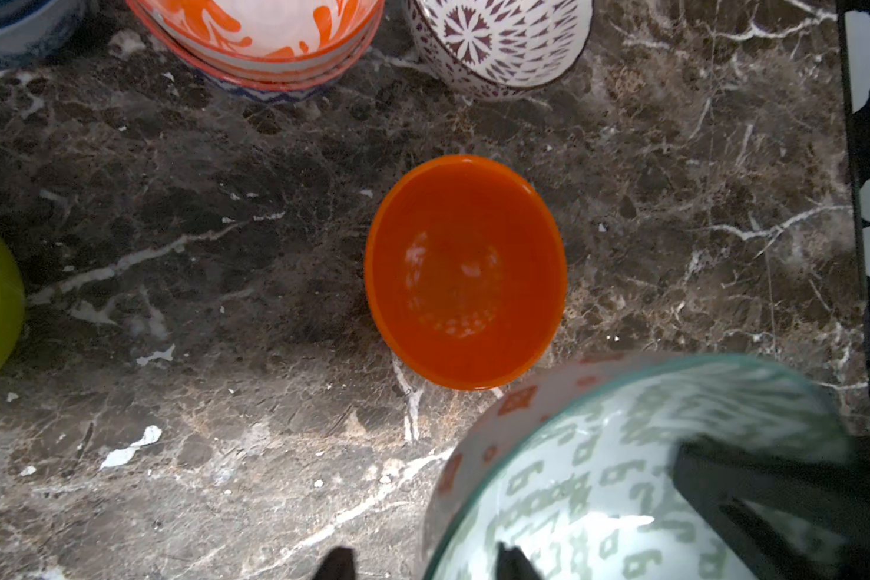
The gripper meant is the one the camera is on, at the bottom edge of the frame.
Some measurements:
The side offset from the fingertips to the pale green patterned bowl at (634, 537) works out to 74 millimetres right.
The lateral shift required before the jaws line up with the plain orange bowl at (466, 272) is 25 millimetres right.
The plain orange bowl at (466, 272) appears at a camera distance of 242 millimetres.
The forward offset of the pale green patterned bowl at (634, 537) from the gripper's fingertips along the gripper's axis is 33 millimetres.
